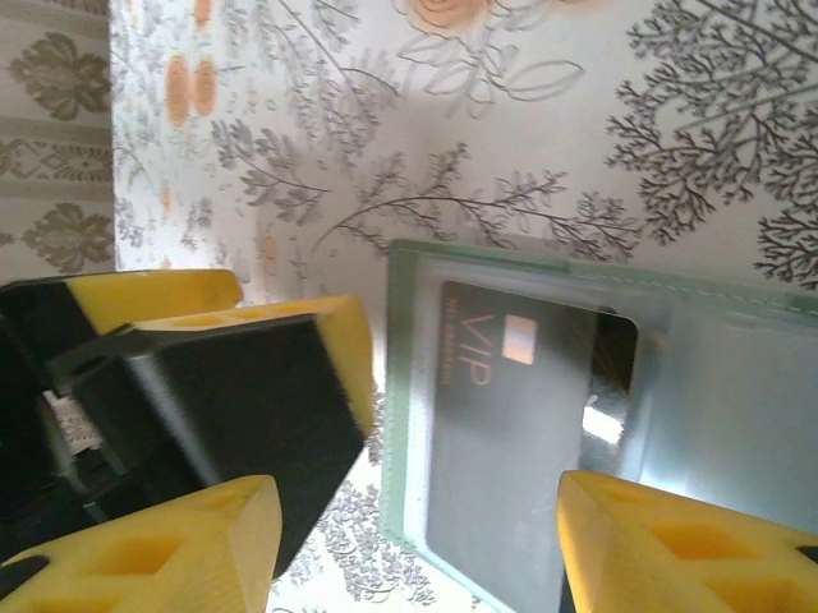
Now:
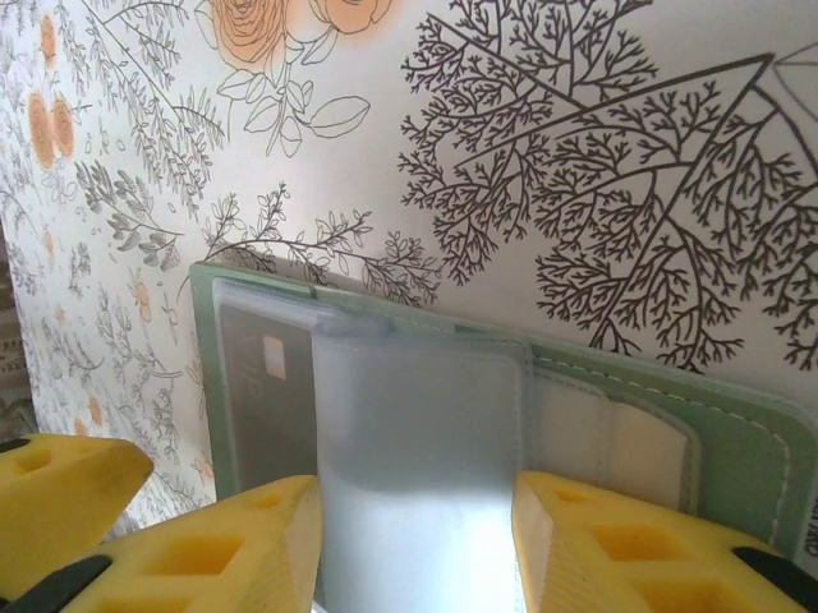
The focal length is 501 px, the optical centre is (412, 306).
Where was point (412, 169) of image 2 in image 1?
[623, 132]
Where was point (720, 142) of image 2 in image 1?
out of view
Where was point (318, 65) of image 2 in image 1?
[526, 31]
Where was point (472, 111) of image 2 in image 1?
[706, 77]
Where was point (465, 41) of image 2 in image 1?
[710, 9]
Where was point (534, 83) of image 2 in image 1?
[789, 50]
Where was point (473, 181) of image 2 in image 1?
[696, 145]
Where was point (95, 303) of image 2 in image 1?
[210, 256]
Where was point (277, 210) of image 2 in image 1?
[452, 169]
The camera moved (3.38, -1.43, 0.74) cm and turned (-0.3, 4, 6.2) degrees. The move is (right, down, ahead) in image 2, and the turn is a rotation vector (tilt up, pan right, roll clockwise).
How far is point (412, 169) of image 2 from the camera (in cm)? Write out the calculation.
Match in image 1: (623, 132)
Lens distortion: small
Corrected for the turn = (623, 132) rotated by (0.3, -4, -6.2) degrees = (564, 114)
Parallax in x = 564 - 412 = 152 px
Pixels from centre = 564 - 412 = 152 px
Depth = (focal length * move right - pixels from centre * move ahead) / parallax = (501 * 3.38 - 152 * 0.74) / 152 = (1693.38 - 112.48) / 152 = 1580.9 / 152 = 10.4 cm
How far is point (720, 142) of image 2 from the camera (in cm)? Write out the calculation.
Match in image 1: out of view, so can't triangulate
Depth ~ 6.6 cm
